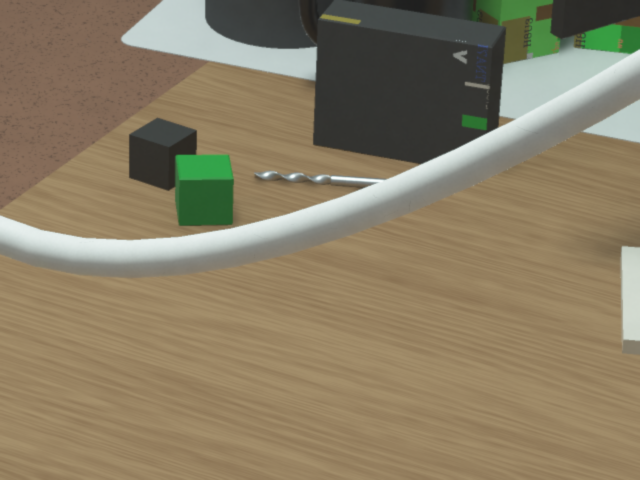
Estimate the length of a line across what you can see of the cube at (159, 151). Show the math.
Real size ≈ 3.4 cm
Edge pixels: (149, 184), (170, 122)
Apparent size = √((170 - 149)² + (184 - 122)²) = 65 px
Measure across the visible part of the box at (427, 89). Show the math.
Real size ≈ 9.5 cm
Edge pixels: (316, 71), (500, 101)
Apparent size = √((500 - 316)² + (101 - 71)²) = 186 px
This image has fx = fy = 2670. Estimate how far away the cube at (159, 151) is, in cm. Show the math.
Depth = focal length · real size / apparent size = 2670 · 3.4 / 65 = 139.7 cm
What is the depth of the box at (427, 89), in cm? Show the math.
Depth = focal length · real size / apparent size = 2670 · 9.5 / 186 = 136.4 cm
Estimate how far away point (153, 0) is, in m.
3.50
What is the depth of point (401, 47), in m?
1.33
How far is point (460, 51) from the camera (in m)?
1.32
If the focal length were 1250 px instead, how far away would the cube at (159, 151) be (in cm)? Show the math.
Depth = focal length · real size / apparent size = 1250 · 3.4 / 65 = 65.4 cm
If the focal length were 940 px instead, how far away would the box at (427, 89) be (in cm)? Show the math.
Depth = focal length · real size / apparent size = 940 · 9.5 / 186 = 48.0 cm
